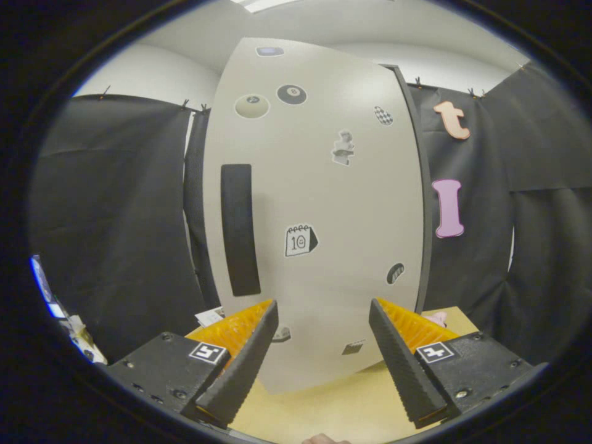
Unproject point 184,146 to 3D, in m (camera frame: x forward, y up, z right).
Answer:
(0.959, 0.498, -0.656)

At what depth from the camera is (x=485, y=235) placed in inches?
24.89

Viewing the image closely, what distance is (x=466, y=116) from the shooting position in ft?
1.994

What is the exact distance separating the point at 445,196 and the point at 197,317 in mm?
1169

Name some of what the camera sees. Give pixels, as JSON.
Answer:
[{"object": "calendar sticker", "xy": [300, 240]}, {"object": "pale round sticker", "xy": [252, 106]}, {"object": "black ball sticker", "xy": [291, 94]}, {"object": "checkered sticker", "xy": [383, 115]}, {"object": "light wooden floor", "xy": [326, 407]}, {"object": "shoe cabinet door", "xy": [314, 203]}]

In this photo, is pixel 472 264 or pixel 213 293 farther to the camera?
pixel 213 293

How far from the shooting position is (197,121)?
98.3 centimetres

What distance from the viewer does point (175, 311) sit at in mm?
803

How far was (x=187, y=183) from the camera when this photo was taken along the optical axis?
0.979 meters

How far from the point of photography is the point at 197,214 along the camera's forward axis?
959 millimetres

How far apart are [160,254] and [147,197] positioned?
32.3 centimetres

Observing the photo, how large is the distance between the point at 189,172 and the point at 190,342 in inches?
44.09

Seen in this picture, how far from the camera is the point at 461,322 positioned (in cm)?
47.2

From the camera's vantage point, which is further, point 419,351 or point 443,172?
point 443,172

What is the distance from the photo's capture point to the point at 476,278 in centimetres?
65.1

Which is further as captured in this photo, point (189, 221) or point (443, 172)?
point (189, 221)

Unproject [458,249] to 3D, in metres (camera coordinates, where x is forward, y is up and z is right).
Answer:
(0.691, -0.136, 0.730)

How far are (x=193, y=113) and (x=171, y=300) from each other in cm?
127.0
